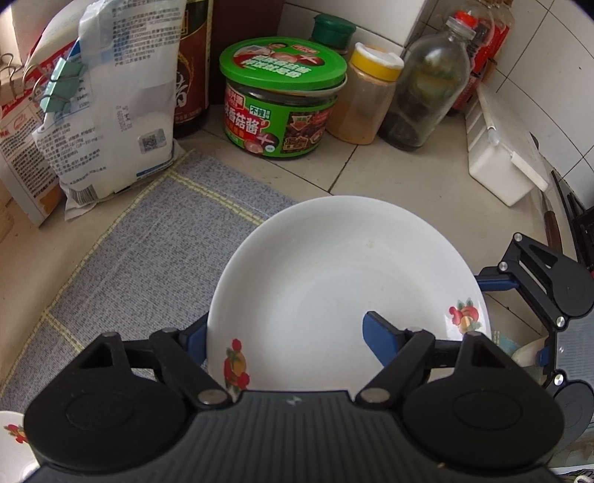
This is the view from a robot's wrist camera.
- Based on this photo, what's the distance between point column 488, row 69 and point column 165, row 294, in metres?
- That's roughly 0.653 metres.
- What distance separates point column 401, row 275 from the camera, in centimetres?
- Looks like 17.7 centimetres.
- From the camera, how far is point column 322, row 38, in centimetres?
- Looks like 20.0 centimetres.
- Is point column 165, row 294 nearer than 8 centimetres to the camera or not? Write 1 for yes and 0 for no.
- 0
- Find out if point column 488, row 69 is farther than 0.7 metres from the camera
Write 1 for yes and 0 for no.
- 0
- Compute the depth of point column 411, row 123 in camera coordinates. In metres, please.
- 0.252 metres.
